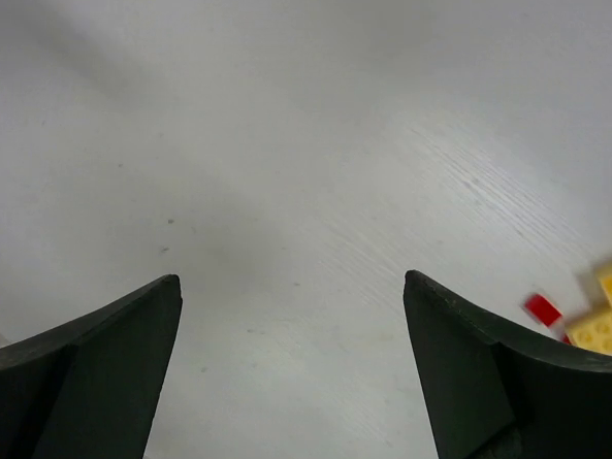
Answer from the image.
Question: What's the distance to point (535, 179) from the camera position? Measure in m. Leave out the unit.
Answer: 0.336

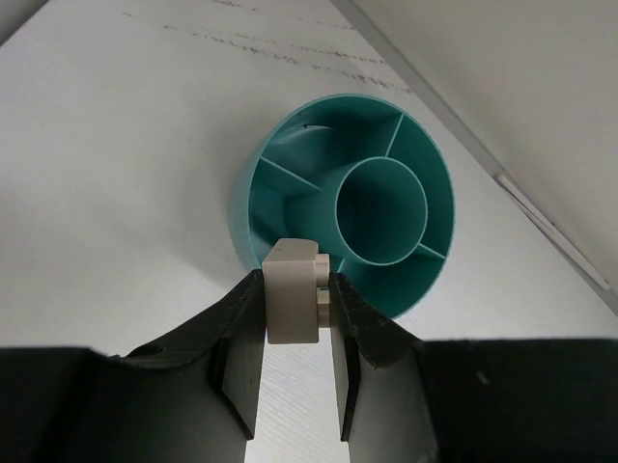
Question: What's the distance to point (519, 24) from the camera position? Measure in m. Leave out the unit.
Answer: 0.288

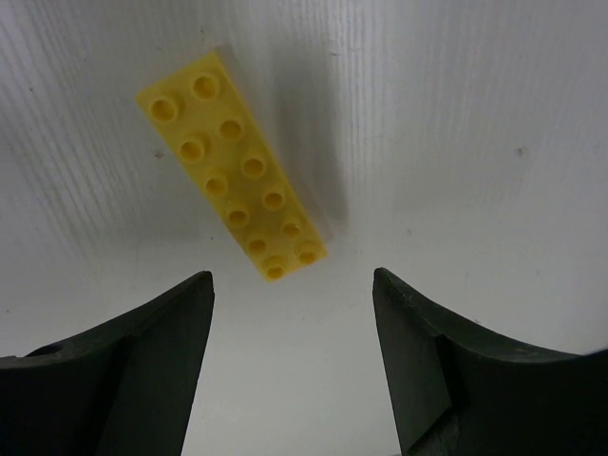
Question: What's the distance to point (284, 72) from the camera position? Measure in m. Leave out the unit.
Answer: 0.135

